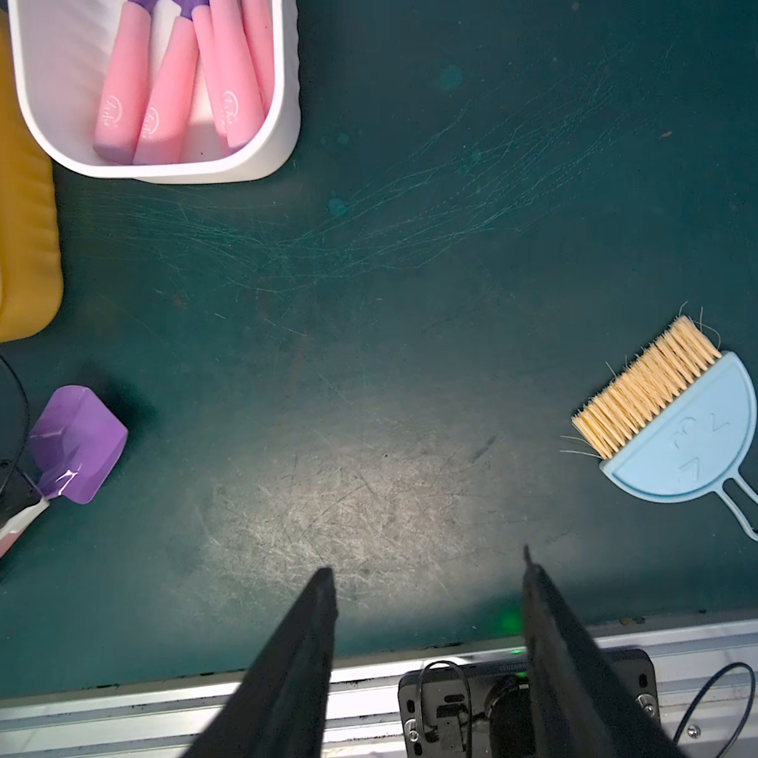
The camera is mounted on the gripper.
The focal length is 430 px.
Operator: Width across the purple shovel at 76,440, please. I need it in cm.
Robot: 6.8 centimetres
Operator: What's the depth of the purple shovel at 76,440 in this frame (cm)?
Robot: 31.8 centimetres
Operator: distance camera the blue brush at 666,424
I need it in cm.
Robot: 31.3 centimetres
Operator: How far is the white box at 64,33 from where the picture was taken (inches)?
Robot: 11.0 inches
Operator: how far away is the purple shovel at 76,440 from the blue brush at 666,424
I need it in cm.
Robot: 43.9 centimetres
